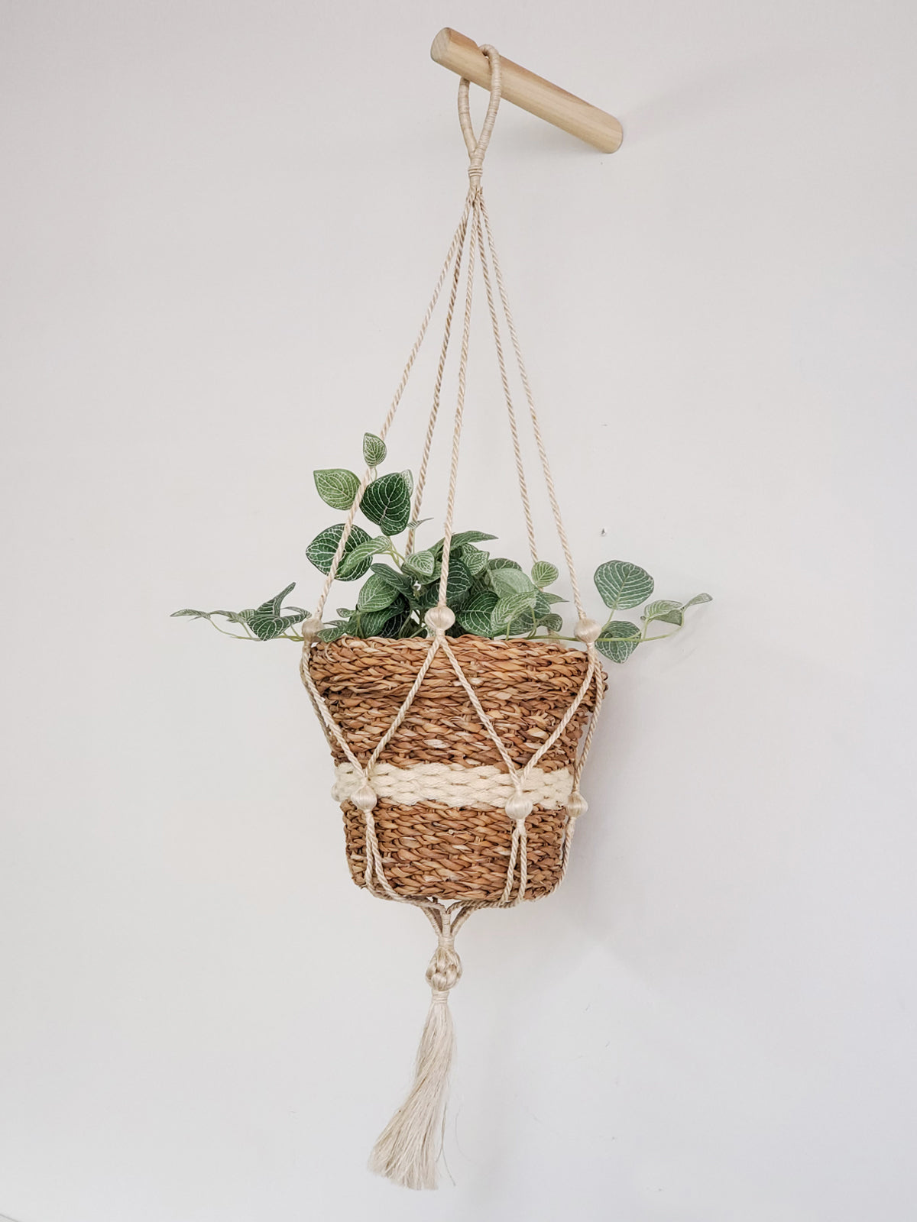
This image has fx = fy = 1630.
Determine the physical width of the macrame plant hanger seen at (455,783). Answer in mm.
177

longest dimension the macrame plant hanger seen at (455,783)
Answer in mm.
691

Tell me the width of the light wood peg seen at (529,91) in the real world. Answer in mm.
22

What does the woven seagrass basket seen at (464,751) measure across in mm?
159

